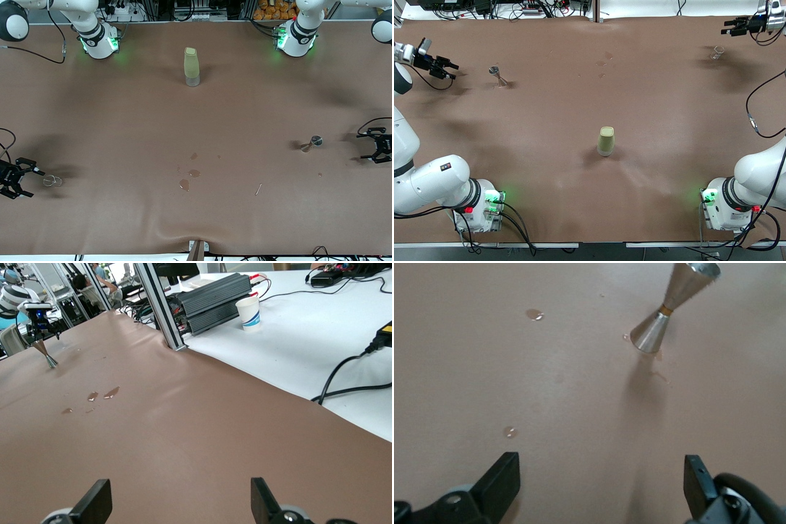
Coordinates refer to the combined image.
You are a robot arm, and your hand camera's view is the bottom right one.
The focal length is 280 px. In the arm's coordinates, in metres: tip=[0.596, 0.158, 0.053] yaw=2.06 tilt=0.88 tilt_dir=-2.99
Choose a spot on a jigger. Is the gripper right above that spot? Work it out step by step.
Jigger: pixel (675, 297)
Spot straight below the gripper: (576, 497)
Error right in the image ≈ 0.064 m
Error up in the image ≈ 0.172 m
Image right, in the arm's axes = (cos(yaw), sin(yaw)) = (cos(2.06), sin(2.06)) = (-0.470, 0.883)
Image up, in the arm's axes = (-sin(yaw), cos(yaw)) = (-0.883, -0.470)
Move = error right × image right + error up × image up = 0.064 × (-0.470, 0.883) + 0.172 × (-0.883, -0.470) = (-0.182, -0.024) m
Target = tip + move = (0.596, 0.158) + (-0.182, -0.024) = (0.414, 0.134) m
Distance to move = √((-0.182)² + (-0.024)²) = 0.184 m
Lined up (within 0.02 m)? 0.184 ≥ 0.02, so no
